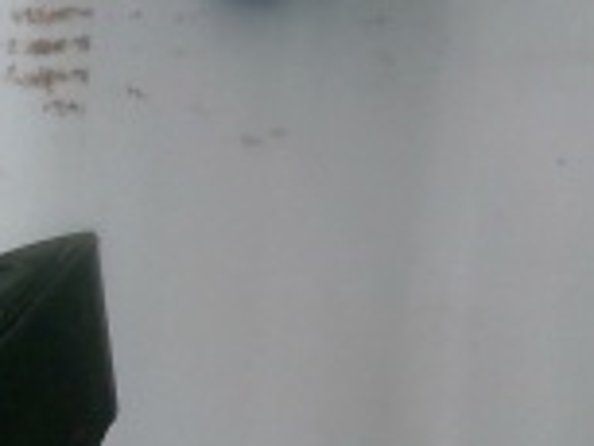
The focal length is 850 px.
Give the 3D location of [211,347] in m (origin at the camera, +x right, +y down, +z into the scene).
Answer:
(-0.030, 0.045, 0.307)

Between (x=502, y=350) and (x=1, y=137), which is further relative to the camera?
(x=1, y=137)

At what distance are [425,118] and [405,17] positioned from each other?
3.5 cm

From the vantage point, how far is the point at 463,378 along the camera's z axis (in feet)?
0.96

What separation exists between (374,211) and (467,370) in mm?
65

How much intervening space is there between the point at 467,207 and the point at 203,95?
0.10 metres

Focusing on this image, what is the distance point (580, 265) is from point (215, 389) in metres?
0.14

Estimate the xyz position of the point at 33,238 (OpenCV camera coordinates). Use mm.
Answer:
(-94, 6, 315)

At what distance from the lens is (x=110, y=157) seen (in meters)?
0.31

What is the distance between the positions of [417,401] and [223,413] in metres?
0.07

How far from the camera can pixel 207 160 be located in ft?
0.99

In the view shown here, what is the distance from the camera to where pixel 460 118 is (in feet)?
0.94

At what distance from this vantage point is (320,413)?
11.92 inches

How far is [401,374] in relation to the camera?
297mm

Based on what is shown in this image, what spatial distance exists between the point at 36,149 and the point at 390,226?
13.0 cm

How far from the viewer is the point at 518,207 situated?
0.941ft

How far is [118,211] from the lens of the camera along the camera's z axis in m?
0.31

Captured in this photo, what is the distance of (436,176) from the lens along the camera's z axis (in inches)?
11.44

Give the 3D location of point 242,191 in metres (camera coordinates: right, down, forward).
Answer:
(-0.018, -0.011, 0.302)

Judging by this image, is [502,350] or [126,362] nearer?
[502,350]
